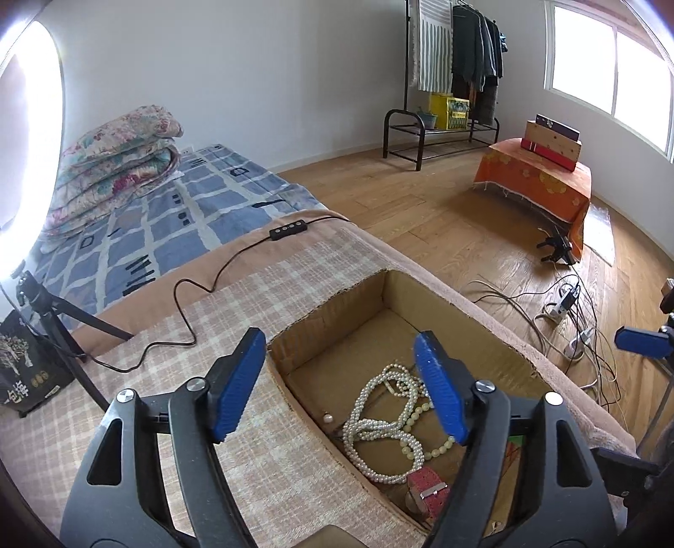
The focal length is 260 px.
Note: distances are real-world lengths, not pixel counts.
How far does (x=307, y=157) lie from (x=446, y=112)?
1.09m

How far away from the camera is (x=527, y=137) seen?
116.7cm

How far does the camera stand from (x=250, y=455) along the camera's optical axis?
0.618 ft

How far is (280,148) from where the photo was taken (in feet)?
4.88

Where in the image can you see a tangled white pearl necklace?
(379, 426)

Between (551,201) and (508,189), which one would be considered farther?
(508,189)

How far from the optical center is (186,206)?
61.6 cm

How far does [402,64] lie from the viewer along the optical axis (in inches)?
63.29

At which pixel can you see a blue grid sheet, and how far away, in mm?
[169,219], 571 mm

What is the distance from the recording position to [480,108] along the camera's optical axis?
1.68 m

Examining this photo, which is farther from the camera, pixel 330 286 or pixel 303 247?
pixel 303 247

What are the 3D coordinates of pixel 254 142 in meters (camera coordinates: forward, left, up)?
(1.365, 0.492, 0.729)

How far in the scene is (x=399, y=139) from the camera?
6.388 ft

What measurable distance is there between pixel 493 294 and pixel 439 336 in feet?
2.12

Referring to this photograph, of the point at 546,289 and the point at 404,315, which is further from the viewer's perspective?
the point at 546,289

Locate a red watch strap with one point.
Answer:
[426, 485]

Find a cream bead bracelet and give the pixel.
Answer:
[422,456]

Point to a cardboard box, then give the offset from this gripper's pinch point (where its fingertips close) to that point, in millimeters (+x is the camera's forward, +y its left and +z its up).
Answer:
(350, 304), offset (139, -13, -5)

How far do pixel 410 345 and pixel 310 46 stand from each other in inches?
67.34

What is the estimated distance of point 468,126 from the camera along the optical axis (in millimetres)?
2103

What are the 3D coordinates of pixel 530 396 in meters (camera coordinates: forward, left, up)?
(0.181, -0.192, -0.130)

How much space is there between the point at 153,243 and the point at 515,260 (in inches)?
47.97
